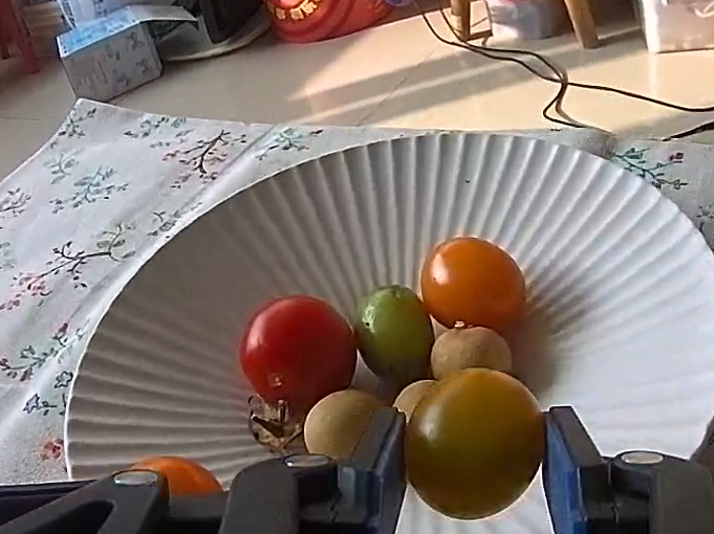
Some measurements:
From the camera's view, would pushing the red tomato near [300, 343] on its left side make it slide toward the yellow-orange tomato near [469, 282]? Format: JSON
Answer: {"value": "yes"}
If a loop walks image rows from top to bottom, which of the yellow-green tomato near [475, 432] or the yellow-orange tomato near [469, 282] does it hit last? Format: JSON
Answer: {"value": "the yellow-green tomato"}
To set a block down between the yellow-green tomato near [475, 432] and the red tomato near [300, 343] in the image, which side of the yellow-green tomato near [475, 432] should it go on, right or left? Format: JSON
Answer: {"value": "left"}
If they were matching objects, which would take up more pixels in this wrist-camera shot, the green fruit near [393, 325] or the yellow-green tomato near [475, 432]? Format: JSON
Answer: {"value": "the yellow-green tomato"}
